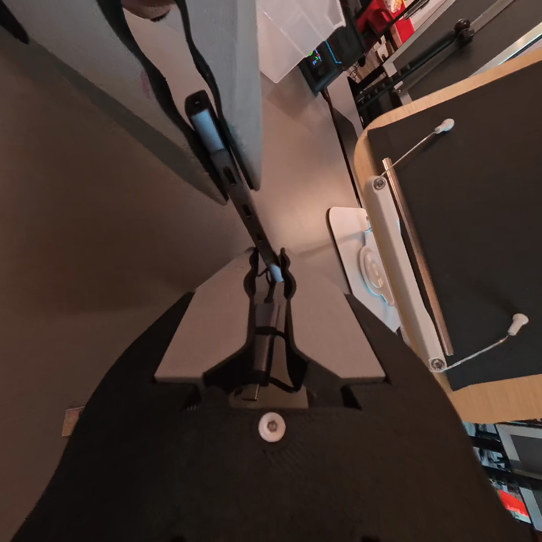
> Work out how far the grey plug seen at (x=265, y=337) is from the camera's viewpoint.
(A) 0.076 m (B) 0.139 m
(B)
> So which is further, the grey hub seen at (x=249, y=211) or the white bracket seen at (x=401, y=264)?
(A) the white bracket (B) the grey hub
(A)
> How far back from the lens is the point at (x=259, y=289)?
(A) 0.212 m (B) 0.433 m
(A)
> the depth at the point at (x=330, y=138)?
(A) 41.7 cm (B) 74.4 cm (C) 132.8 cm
(A)
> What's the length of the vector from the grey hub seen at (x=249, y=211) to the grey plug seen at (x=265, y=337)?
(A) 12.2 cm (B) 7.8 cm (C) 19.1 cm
(B)
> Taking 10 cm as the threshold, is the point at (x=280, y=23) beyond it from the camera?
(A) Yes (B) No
(A)
